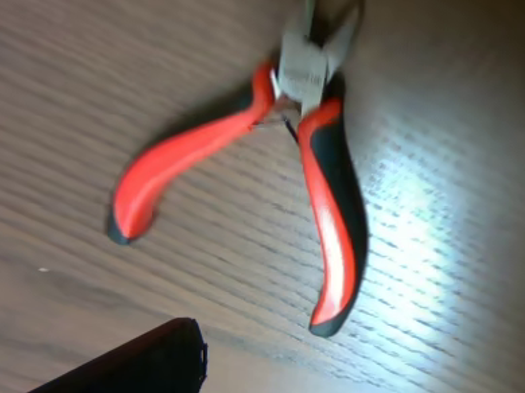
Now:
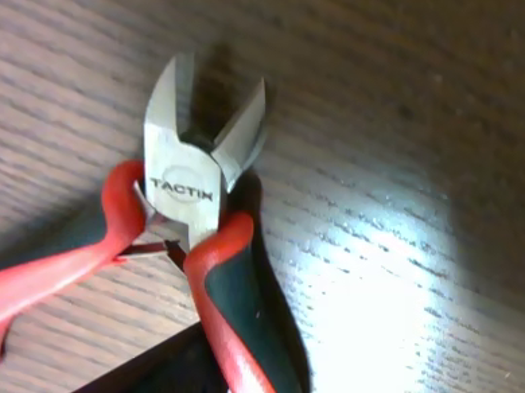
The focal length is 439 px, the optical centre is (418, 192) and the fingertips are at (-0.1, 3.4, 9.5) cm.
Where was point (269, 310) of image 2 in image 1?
[343, 173]
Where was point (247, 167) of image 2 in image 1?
[340, 65]
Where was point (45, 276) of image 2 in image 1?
[208, 137]
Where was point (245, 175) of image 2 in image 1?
[337, 74]
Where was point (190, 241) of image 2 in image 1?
[302, 113]
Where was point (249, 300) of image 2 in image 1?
[334, 159]
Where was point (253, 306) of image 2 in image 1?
[336, 165]
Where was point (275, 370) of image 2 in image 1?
[345, 212]
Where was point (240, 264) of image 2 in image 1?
[330, 132]
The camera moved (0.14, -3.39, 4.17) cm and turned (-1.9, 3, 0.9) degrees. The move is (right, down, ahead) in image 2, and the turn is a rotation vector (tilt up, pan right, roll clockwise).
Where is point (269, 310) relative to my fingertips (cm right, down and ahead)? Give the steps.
Same point in image 1: (343, 173)
Lens distortion: small
With the camera's turn undone = (343, 173) rotated by (1.9, -3, -0.9) degrees = (319, 159)
Parallax in y = 159 − 310 = -151 px
Pixels from centre = 159 − 192 = -33 px
Depth = (focal length × move down − pixels from centre × move ahead) ÷ parallax = (439 × (-3.39) − (-33) × 4.17) ÷ (-151) = (-1488.21 − (-137.61)) ÷ (-151) = -1350.6 ÷ (-151) = 8.9 cm
Right of the camera = (x − centre x) × depth ÷ focal length = (269 − 418) × 8.9 ÷ 439 = -3.0 cm
Down from the camera = (y − centre y) × depth ÷ focal length = (310 − 192) × 8.9 ÷ 439 = 2.4 cm
Offset = (right, down, depth) − fingertips = (-3.0, 2.4, 8.9) − (-0.1, 3.4, 9.5) = (-2.9, -1.0, -0.6) cm
Between the fingers? maybe
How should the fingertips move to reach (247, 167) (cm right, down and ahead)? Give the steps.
Same point in image 1: (340, 65)
Lens distortion: small
With the camera's turn undone = (340, 65) rotated by (1.9, -3, -0.9) degrees = (313, 49)
Parallax in y = 49 − 167 = -118 px
Pixels from centre = 49 − 192 = -143 px
Depth = (focal length × move down − pixels from centre × move ahead) ÷ parallax = (439 × (-3.39) − (-143) × 4.17) ÷ (-118) = (-1488.21 − (-596.31)) ÷ (-118) = -891.9 ÷ (-118) = 7.6 cm
Right of the camera = (x − centre x) × depth ÷ focal length = (247 − 418) × 7.6 ÷ 439 = -3.0 cm
Down from the camera = (y − centre y) × depth ÷ focal length = (167 − 192) × 7.6 ÷ 439 = -0.4 cm
Offset = (right, down, depth) − fingertips = (-3.0, -0.4, 7.6) − (-0.1, 3.4, 9.5) = (-2.9, -3.8, -1.9) cm
Between the fingers? no
